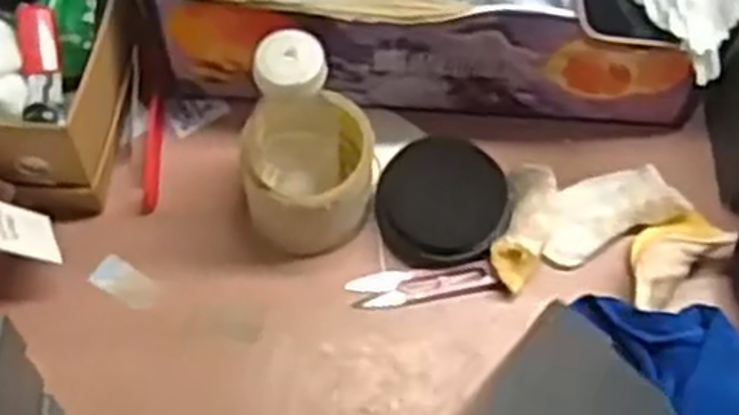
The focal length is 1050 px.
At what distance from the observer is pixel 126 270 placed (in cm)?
73.6

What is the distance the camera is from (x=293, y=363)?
0.71 m

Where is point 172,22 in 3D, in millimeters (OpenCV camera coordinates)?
(-135, -127, 712)

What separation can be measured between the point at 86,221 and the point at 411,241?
0.754ft

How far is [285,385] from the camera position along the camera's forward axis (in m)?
0.70

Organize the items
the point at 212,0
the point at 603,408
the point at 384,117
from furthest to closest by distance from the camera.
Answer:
1. the point at 384,117
2. the point at 212,0
3. the point at 603,408

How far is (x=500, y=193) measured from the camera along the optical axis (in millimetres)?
749

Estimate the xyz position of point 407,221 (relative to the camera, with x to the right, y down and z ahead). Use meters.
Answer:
(0.027, 0.010, 0.747)

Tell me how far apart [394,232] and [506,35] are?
160 millimetres

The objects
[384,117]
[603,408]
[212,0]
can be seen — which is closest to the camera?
[603,408]

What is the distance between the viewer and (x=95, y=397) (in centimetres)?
68.7

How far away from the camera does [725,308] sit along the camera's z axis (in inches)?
28.68

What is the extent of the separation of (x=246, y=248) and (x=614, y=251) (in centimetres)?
26.1

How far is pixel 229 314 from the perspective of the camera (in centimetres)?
73.1

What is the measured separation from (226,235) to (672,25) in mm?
341

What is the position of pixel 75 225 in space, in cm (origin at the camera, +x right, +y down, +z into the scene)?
(-20.5, 1.3, 73.5)

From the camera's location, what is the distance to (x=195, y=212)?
761 millimetres

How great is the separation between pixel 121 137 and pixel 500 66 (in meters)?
0.28

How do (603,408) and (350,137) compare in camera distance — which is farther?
(350,137)

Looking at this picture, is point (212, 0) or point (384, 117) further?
point (384, 117)

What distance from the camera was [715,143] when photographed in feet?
2.55

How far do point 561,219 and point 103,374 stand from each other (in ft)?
1.07
